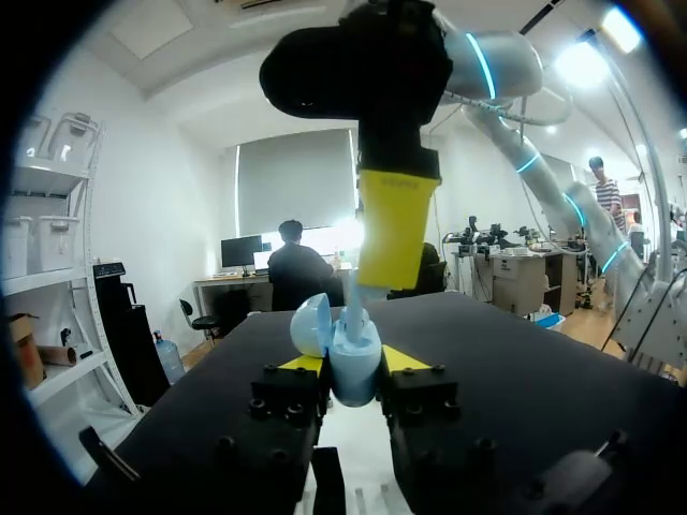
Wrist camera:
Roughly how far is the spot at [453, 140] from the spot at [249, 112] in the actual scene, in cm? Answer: about 266.5 centimetres
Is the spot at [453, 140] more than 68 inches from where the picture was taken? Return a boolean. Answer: true
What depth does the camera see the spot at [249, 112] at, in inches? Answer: about 72.0 inches
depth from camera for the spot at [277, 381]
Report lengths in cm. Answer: about 7.1 centimetres
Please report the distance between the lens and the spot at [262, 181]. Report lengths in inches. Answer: about 101.9 inches
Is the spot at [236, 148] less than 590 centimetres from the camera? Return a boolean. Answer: true
